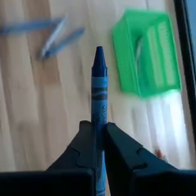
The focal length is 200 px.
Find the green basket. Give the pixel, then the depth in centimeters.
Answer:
[147, 51], 41.8 centimeters

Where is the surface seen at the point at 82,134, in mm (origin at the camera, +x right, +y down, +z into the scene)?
(-7, 16, 86)

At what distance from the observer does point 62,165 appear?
0.061 metres

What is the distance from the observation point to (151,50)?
0.416m

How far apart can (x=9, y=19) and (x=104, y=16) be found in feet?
0.562

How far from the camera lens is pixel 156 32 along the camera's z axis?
403mm

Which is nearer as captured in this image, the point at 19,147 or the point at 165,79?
the point at 19,147

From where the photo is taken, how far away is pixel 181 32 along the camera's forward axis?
0.482m

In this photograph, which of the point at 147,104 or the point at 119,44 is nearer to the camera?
the point at 119,44

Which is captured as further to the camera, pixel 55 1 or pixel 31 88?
pixel 55 1

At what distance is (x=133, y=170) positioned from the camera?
0.060m

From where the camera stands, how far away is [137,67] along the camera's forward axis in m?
0.400

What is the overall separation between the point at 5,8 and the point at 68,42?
10.5cm

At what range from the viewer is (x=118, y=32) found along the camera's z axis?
1.160 feet

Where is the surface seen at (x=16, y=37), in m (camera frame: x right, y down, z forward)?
(-0.120, -0.089, 0.281)

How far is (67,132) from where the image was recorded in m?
0.316

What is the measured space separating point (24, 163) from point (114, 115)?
17.5 centimetres

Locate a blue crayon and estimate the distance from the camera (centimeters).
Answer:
[99, 97], 9.6 centimeters

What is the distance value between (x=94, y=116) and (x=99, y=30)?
0.968 ft
